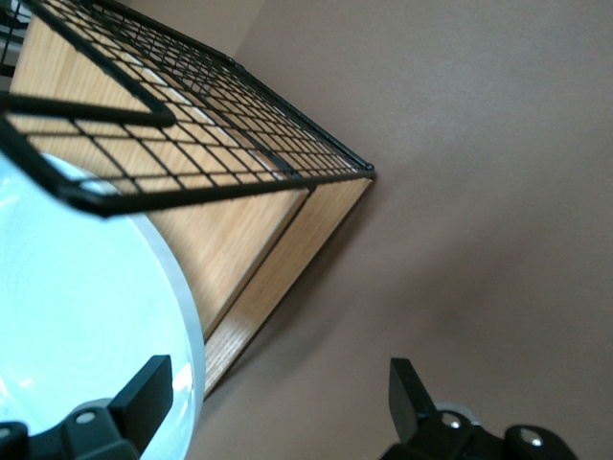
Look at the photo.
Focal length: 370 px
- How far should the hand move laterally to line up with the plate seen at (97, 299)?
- left 3.7 in
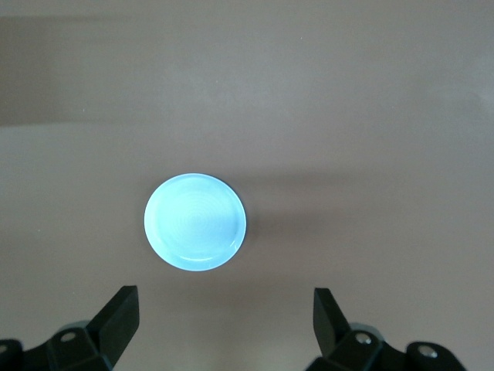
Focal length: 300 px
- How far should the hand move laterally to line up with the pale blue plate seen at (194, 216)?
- left 3.4 in
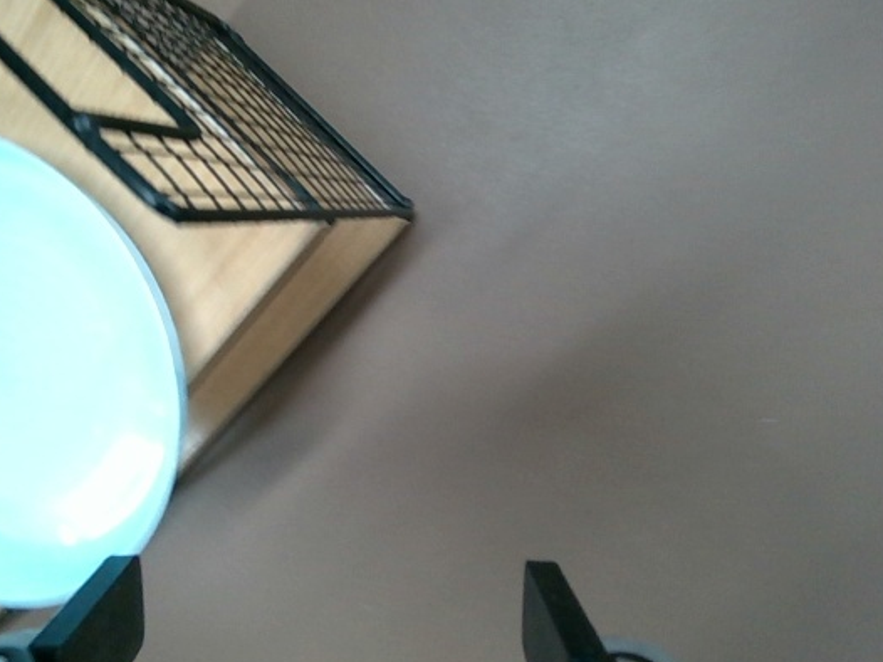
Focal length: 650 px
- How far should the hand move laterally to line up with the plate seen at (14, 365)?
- left 5.4 in
